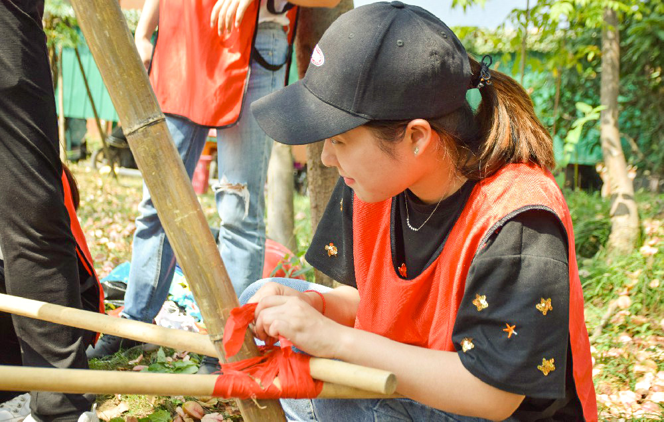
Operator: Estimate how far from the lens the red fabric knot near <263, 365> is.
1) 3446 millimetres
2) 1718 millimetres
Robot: 2
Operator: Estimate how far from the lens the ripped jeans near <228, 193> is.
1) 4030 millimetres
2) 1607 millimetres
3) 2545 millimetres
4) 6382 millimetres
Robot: 3
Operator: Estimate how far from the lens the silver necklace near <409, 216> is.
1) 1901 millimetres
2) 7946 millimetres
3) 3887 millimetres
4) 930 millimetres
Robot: 1
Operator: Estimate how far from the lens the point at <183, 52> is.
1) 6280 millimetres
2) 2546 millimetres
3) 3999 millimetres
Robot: 2
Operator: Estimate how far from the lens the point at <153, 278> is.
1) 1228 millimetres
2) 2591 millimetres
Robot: 2
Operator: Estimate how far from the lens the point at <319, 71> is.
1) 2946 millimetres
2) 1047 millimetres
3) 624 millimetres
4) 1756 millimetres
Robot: 4
